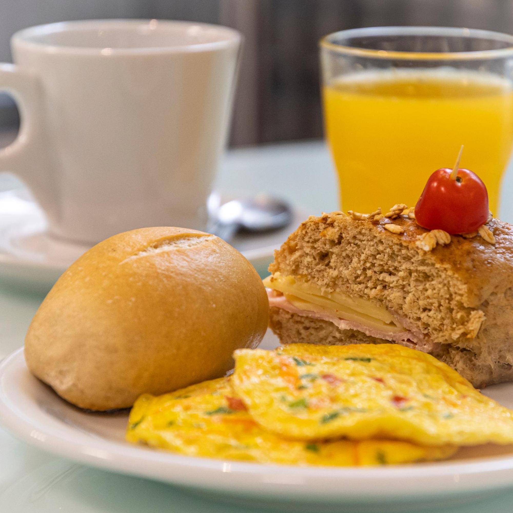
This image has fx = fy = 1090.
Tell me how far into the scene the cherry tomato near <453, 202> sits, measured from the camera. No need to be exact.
Close to 0.38 m.

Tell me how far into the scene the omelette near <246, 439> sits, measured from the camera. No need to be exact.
Close to 0.32 m.

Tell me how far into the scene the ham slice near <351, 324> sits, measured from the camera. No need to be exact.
Close to 0.40 m.

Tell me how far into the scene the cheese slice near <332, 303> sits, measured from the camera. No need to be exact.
Close to 0.41 m.

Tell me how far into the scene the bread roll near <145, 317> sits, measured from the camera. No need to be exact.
Close to 0.35 m.

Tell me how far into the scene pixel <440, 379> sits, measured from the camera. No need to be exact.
Close to 0.36 m.

